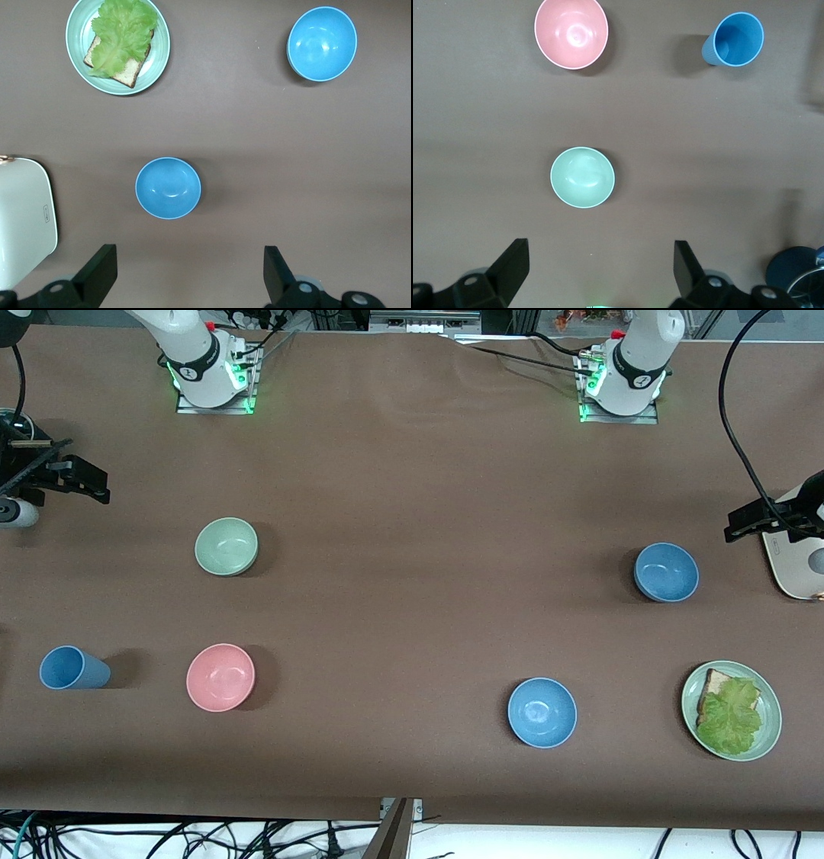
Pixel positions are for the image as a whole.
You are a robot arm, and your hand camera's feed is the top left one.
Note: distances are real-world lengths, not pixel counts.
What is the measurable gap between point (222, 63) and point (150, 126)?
201mm

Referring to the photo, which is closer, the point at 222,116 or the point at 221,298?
the point at 222,116

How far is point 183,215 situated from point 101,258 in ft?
1.310

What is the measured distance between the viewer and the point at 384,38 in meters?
0.514

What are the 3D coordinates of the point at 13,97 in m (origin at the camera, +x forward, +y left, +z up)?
(0.509, 0.401, 0.123)

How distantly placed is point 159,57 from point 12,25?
29.0 cm

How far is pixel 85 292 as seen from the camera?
0.113m

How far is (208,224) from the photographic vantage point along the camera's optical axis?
58.6cm

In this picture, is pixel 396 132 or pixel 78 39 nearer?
pixel 78 39

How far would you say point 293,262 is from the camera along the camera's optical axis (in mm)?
617

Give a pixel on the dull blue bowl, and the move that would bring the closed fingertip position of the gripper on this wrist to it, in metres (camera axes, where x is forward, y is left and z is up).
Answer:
[168, 188], offset (0.394, 0.077, -0.009)

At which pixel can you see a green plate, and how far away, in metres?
(76,65), 0.481 metres

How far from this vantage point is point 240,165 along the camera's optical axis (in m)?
0.559

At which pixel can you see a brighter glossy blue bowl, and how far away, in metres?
[322,44], 0.505 metres

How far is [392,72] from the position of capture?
1.735 ft

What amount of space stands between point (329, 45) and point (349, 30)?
0.140ft

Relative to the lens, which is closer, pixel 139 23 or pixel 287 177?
pixel 139 23

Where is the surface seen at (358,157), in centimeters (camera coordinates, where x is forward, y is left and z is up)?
(56.6, -34.6, -0.3)

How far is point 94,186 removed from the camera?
55.5 cm

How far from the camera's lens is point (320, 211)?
1.936 ft
